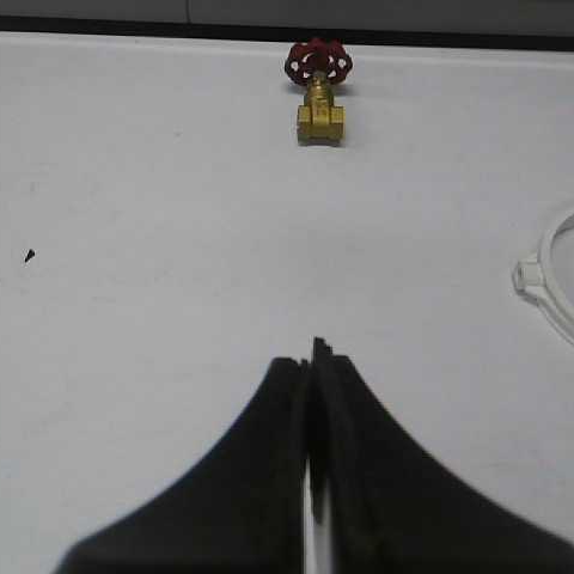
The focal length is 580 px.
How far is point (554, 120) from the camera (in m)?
0.478
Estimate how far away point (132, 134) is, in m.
0.440
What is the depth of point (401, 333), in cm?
35.7
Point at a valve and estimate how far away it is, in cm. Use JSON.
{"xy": [319, 65], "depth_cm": 45.9}
